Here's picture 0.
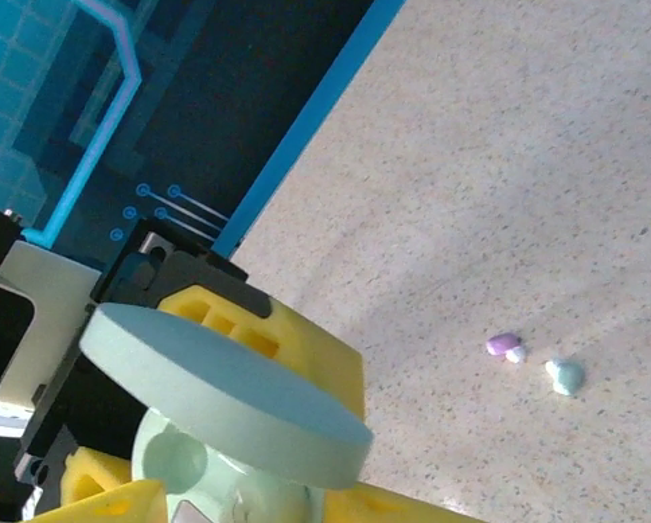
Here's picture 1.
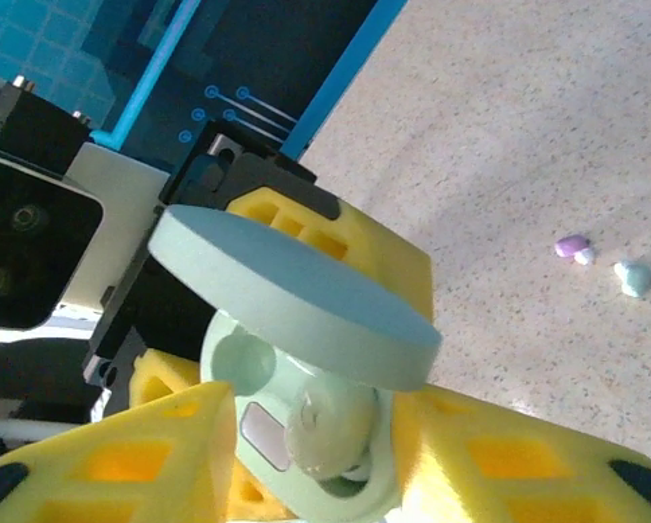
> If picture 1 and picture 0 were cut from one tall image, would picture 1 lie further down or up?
Down.
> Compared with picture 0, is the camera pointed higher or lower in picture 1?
Lower.
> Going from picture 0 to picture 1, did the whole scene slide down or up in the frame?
Up.
